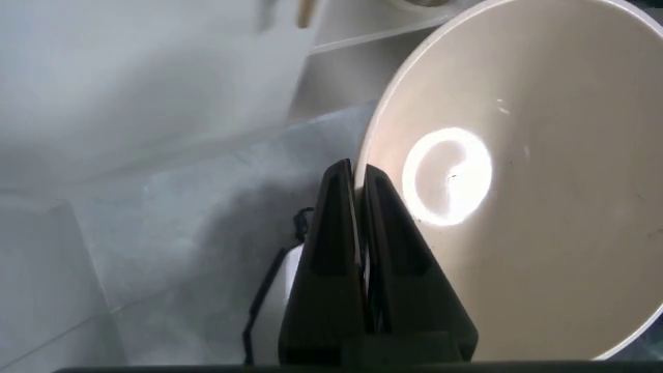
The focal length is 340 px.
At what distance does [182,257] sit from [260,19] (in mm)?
576

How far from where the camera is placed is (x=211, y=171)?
0.763m

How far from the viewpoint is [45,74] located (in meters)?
0.252

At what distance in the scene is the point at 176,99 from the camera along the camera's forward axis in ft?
1.219

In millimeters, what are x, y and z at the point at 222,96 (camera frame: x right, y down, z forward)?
(-132, -115, 411)

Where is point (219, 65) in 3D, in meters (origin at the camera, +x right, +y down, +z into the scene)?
(-0.111, -0.124, 0.335)

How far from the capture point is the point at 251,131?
1.951 feet

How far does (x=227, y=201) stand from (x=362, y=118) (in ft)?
1.333

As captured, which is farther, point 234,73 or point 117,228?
point 117,228

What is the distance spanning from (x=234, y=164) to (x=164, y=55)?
1.664 feet

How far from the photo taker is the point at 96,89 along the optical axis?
0.969 ft

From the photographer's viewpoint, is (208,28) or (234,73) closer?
(208,28)

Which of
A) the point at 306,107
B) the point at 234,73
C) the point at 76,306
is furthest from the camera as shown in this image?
the point at 306,107

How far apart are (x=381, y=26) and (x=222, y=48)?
259 mm

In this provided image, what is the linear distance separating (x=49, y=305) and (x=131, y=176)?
23.2 centimetres

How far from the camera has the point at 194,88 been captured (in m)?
0.360

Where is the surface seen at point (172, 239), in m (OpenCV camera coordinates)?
(-0.336, 0.104, 0.715)

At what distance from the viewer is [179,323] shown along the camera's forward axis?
2.276 ft

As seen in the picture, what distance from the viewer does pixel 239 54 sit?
33.0 centimetres

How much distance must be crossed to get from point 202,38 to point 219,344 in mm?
637

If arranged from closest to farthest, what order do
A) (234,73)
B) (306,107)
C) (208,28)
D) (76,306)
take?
(208,28), (234,73), (76,306), (306,107)

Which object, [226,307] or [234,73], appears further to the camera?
[226,307]

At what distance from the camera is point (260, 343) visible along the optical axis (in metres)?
0.532
